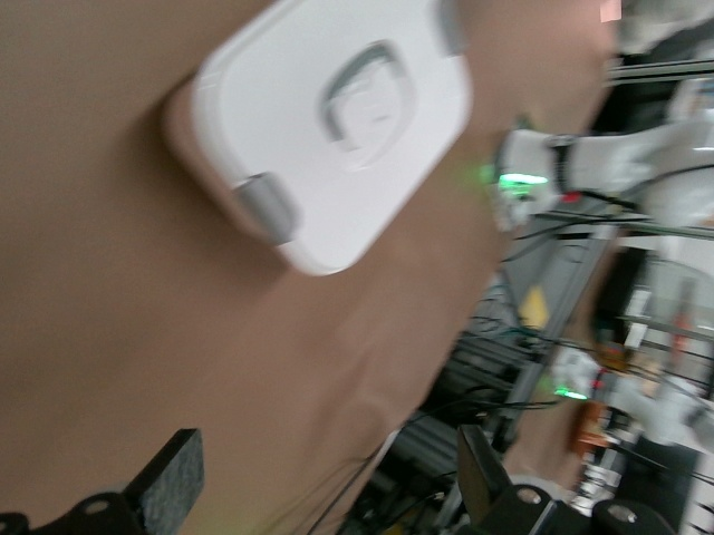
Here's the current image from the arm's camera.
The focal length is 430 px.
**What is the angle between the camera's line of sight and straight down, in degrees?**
47

